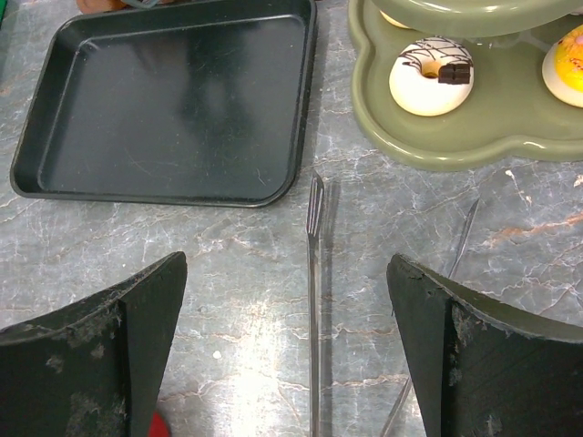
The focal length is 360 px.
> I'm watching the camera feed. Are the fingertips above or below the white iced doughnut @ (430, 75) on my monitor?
below
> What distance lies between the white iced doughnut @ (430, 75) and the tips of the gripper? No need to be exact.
about 9 inches
